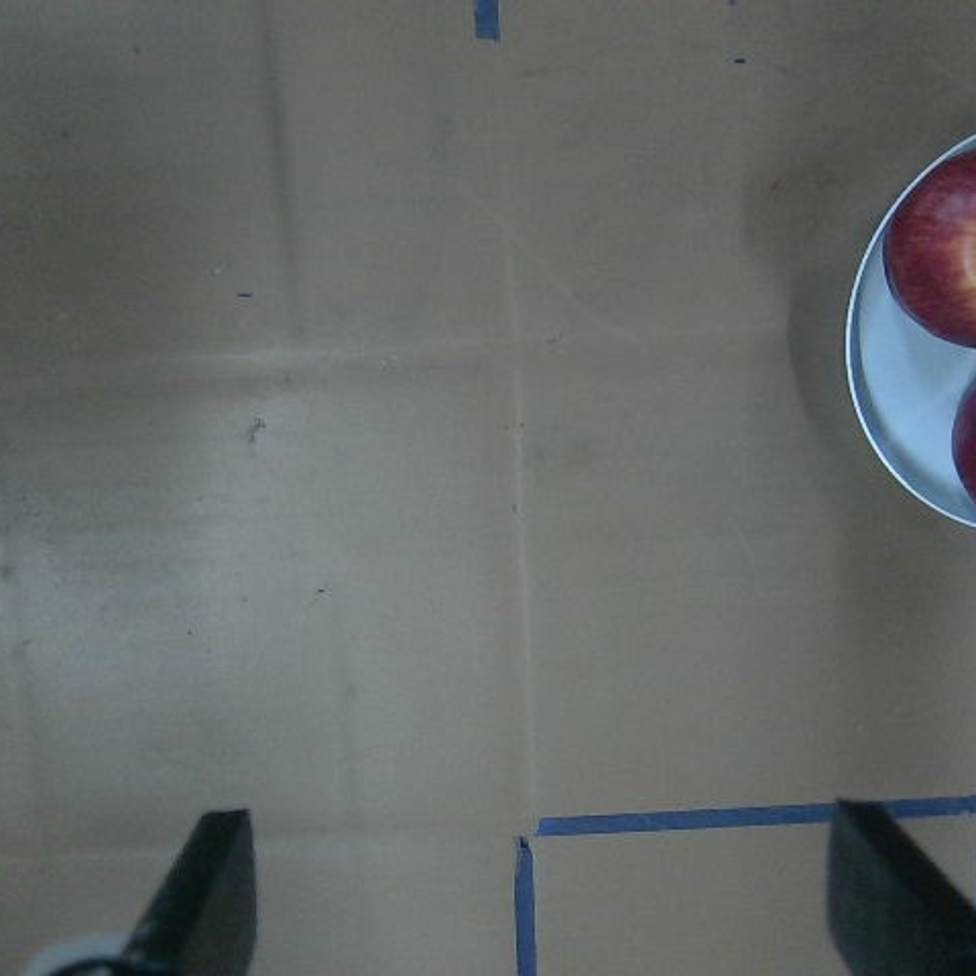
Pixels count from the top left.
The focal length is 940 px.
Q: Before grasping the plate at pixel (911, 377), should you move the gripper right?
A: Yes.
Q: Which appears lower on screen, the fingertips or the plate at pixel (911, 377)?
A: The fingertips.
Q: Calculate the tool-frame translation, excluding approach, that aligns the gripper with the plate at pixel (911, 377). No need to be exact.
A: 19 cm right, 8 cm up.
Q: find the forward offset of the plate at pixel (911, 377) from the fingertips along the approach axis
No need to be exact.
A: 28 cm.
